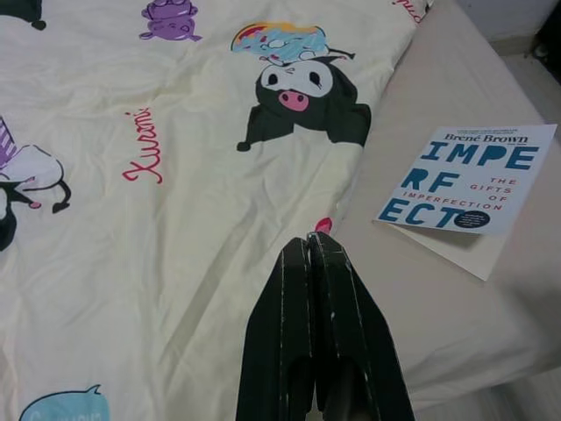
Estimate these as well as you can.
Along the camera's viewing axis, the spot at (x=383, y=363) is 6.6 cm out.
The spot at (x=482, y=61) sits 61.0 cm from the camera.
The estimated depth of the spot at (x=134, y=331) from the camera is 32.3 cm.
